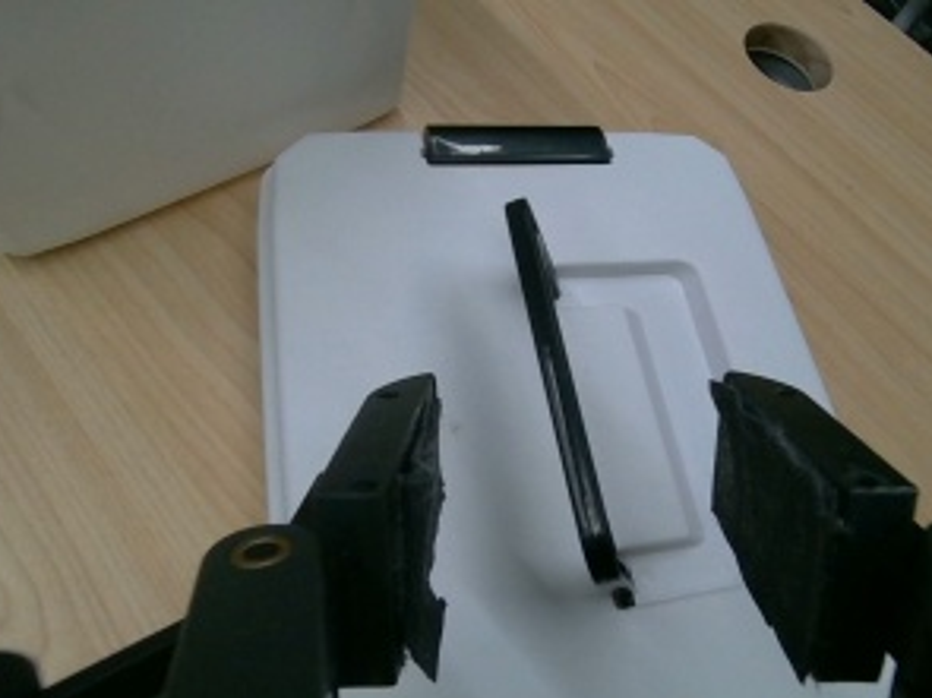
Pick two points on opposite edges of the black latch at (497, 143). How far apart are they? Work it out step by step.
Real span ≈ 6.8 cm
Opposite edges: (424, 143), (605, 143)
Span in pixels = 605 − 424 = 181 px
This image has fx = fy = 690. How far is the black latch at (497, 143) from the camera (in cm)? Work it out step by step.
Distance = focal length × real span ÷ span in pixels = 690 × 6.8 ÷ 181 = 25.9 cm
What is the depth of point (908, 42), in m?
0.38
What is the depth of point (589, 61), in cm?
32.2
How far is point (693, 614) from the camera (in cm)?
18.8
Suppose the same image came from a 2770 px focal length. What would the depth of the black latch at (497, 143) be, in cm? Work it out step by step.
Distance = focal length × real span ÷ span in pixels = 2770 × 6.8 ÷ 181 = 104.1 cm
